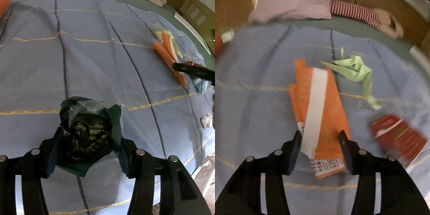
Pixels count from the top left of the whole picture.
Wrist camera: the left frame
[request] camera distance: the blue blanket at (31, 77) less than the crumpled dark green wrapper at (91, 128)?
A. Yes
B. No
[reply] B. No
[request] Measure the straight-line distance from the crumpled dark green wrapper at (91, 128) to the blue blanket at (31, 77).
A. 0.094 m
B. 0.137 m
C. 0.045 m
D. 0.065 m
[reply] B. 0.137 m
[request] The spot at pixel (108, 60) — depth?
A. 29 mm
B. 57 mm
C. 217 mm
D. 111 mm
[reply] C. 217 mm
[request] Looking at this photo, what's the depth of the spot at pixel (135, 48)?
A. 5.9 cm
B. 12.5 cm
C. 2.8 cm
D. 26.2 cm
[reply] D. 26.2 cm
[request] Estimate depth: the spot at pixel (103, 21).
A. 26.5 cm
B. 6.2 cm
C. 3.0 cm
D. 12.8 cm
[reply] A. 26.5 cm
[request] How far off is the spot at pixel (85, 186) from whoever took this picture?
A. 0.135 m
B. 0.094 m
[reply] A. 0.135 m
